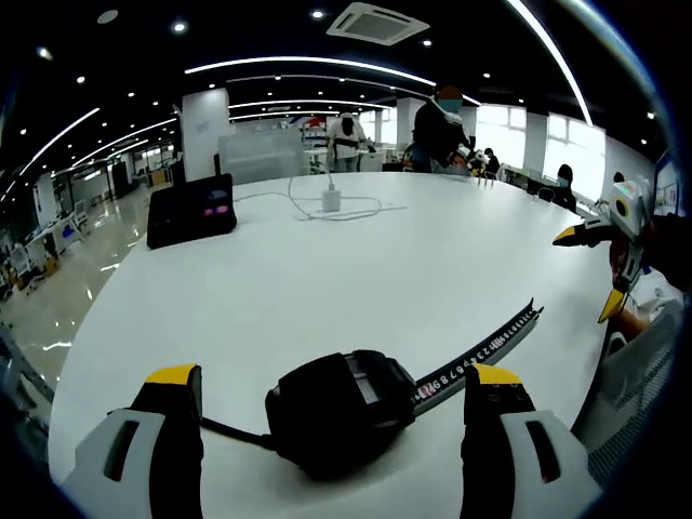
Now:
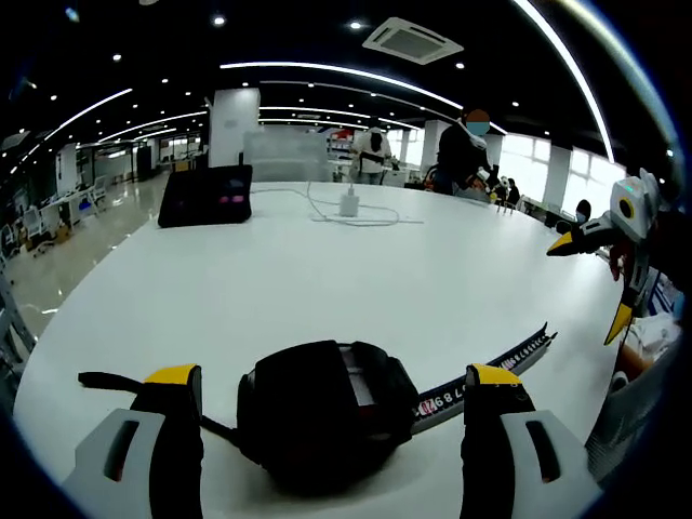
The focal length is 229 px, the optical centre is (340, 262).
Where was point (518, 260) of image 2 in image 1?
[502, 234]
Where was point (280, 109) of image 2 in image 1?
[250, 105]
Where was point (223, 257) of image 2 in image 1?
[217, 272]
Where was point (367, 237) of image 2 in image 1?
[352, 231]
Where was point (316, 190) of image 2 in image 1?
[296, 187]
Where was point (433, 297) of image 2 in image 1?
[421, 285]
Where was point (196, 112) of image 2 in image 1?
[166, 121]
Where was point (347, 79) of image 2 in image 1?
[314, 68]
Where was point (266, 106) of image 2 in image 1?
[235, 104]
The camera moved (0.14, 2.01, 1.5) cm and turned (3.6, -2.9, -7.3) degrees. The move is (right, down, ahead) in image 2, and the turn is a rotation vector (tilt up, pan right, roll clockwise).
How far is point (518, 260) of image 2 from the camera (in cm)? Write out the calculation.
Match in image 1: (502, 234)
Lens distortion: too large to triangulate
Estimated depth ≈ 45.7 cm
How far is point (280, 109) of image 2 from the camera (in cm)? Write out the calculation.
Match in image 1: (250, 105)
Lens distortion: too large to triangulate
Estimated depth ≈ 514.6 cm
